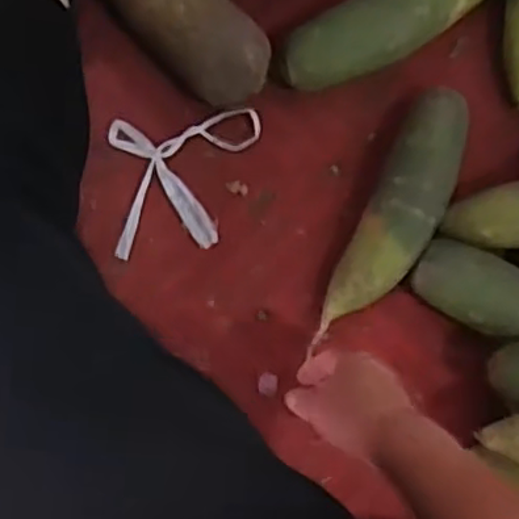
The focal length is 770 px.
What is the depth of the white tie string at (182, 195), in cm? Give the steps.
Endpoints: (106, 135), (261, 135)
Real size ≈ 12.7 cm
Size in pixels = 261 − 106 = 155 px
Distance from the camera = focal length × real size ÷ size in pixels = 770 × 12.7 ÷ 155 = 63.1 cm
